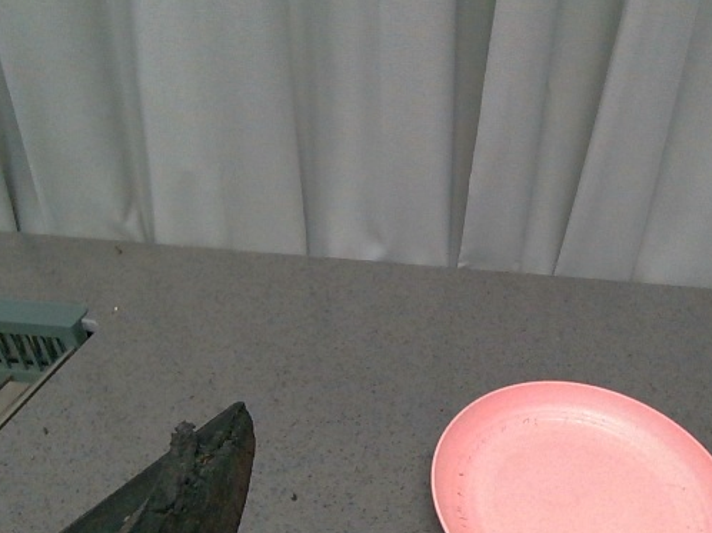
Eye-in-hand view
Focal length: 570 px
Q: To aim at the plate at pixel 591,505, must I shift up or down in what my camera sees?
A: down
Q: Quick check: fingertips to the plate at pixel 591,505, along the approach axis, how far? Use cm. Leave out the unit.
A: 22.2
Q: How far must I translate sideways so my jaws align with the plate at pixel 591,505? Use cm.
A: 10.9 to the right
